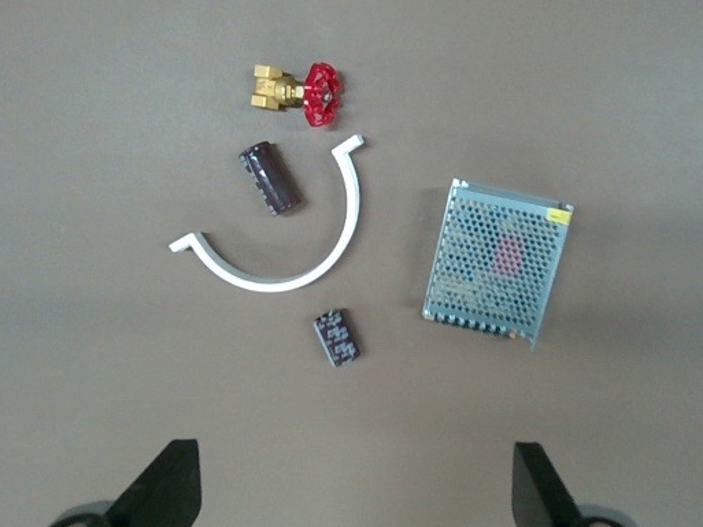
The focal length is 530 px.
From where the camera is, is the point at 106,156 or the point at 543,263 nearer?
the point at 543,263

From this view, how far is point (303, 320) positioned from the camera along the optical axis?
51.4 centimetres

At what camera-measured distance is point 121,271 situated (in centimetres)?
52.8

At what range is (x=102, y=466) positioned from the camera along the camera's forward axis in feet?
1.883

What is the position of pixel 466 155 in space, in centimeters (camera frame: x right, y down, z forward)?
(10.2, -9.6, 46.4)

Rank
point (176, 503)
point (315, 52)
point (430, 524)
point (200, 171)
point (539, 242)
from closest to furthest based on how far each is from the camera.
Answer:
point (176, 503) → point (539, 242) → point (315, 52) → point (200, 171) → point (430, 524)

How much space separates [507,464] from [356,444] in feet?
0.498

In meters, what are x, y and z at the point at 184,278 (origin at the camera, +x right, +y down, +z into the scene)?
(-0.160, 0.015, 0.521)

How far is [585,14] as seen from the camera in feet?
1.407

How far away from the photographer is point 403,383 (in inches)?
20.22

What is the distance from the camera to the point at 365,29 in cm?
45.5

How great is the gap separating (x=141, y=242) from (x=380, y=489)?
0.340 metres

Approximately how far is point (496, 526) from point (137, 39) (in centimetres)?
57.9

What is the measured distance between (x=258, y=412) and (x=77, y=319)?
20.1 centimetres

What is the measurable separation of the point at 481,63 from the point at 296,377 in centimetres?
33.7

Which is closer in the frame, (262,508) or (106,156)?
(106,156)

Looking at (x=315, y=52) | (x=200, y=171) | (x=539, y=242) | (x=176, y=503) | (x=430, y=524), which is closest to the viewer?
(x=176, y=503)

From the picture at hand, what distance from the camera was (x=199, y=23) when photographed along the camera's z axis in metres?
0.473

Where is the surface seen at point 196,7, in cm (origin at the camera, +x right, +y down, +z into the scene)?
(-13.3, -22.2, 47.0)

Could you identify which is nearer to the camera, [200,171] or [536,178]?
[536,178]

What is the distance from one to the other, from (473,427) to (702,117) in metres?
0.348

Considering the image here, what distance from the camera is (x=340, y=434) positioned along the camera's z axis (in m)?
0.533

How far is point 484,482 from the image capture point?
0.523m
